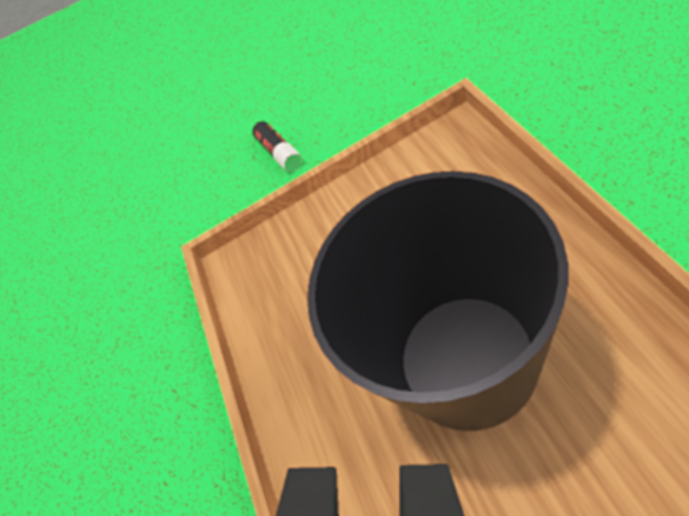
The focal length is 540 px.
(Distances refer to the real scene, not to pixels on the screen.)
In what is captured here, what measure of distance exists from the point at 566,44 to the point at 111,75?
0.41 metres

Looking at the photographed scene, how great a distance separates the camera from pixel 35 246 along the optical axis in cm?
41.3

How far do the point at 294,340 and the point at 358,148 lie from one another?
12.2cm

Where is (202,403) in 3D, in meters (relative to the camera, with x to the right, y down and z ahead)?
(-0.073, 0.075, 0.288)

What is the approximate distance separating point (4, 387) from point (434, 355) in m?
0.27

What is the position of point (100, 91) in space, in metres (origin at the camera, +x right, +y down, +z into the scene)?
(-0.231, -0.158, 0.513)

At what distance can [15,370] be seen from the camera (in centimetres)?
34.9

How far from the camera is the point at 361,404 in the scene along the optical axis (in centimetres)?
25.4

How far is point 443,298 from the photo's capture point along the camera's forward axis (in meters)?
0.26

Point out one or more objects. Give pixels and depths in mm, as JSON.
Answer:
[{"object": "cup", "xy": [442, 295], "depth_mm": 257}, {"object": "tray", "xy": [609, 428], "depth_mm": 213}, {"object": "battery", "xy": [276, 146], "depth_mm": 357}]

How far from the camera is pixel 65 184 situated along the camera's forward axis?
44.6cm

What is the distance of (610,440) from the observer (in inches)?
8.30

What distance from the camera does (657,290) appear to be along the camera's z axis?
9.20 inches

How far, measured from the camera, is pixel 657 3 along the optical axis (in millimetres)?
327
